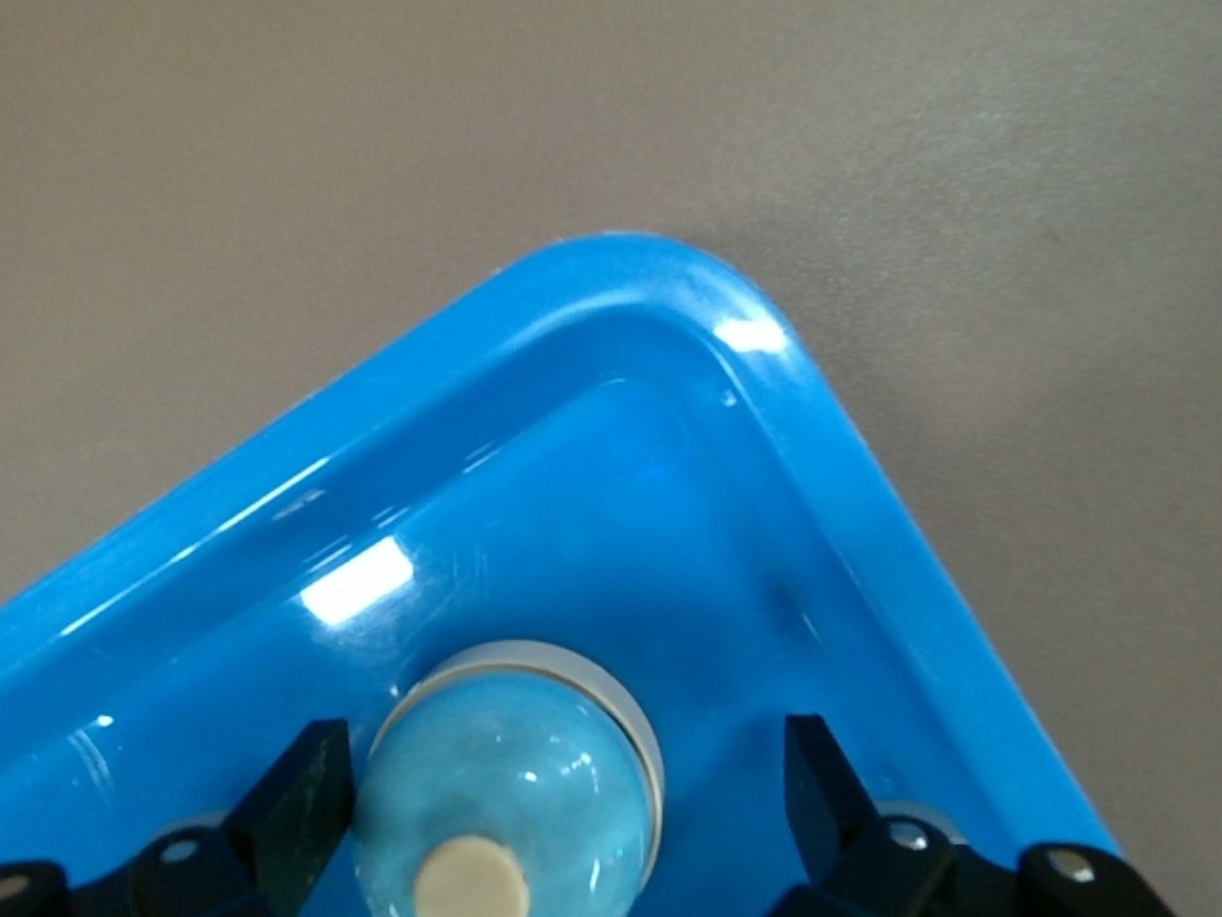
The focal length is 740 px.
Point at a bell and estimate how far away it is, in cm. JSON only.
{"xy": [516, 784], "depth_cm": 13.2}
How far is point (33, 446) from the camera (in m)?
0.178
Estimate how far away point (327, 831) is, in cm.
13.7
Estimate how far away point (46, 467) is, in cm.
17.7
